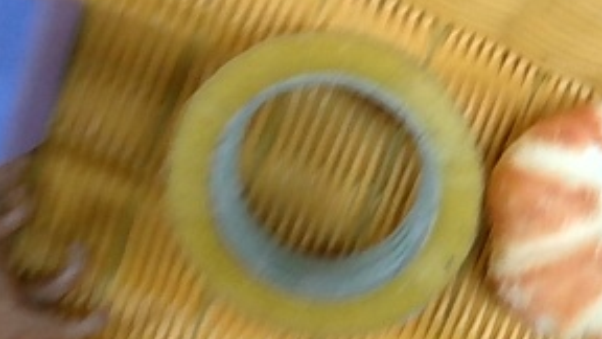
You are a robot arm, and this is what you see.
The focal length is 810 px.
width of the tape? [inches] 4.3 inches
